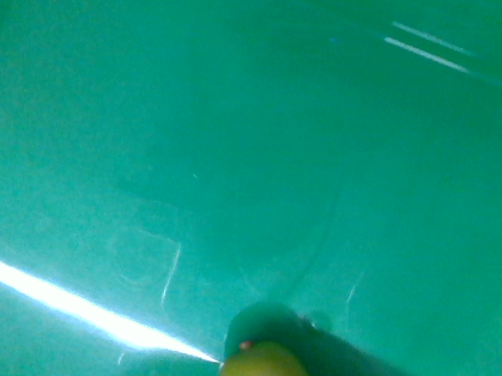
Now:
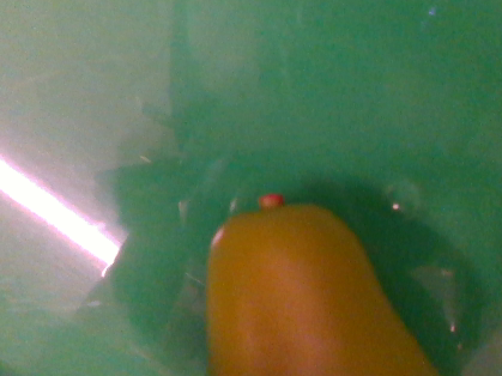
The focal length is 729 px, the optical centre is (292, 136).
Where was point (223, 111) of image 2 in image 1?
[211, 298]
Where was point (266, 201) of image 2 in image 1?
[243, 345]
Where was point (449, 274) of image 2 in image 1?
[353, 361]
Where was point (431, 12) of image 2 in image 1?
[313, 225]
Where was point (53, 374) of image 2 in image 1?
out of view
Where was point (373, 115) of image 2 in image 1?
[293, 284]
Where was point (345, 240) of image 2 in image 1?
[289, 359]
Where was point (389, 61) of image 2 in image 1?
[296, 254]
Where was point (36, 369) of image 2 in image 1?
out of view
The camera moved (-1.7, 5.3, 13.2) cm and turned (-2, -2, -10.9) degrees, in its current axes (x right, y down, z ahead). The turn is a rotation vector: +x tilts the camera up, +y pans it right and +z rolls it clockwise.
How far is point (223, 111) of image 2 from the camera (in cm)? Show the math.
Same point in image 1: (211, 298)
Lens distortion: small
With the camera's turn undone = (211, 298) rotated by (2, 2, 10.9) degrees = (211, 255)
Shift in y = 255 - 111 = 144 px
Pixels from centre = 255 - 136 = 119 px
Depth = (focal length * move down - pixels from centre * move ahead) / shift = (729 * 5.3 - 119 * 13.2) / 144 = (3863.7 - 1570.8) / 144 = 2292.9 / 144 = 15.9 cm
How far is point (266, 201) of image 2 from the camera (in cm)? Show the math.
Same point in image 1: (243, 345)
Lens distortion: small
With the camera's turn undone = (243, 345) rotated by (2, 2, 10.9) degrees = (233, 307)
Shift in y = 307 - 201 = 106 px
Pixels from centre = 307 - 136 = 171 px
Depth = (focal length * move down - pixels from centre * move ahead) / shift = (729 * 5.3 - 171 * 13.2) / 106 = (3863.7 - 2257.2) / 106 = 1606.5 / 106 = 15.2 cm
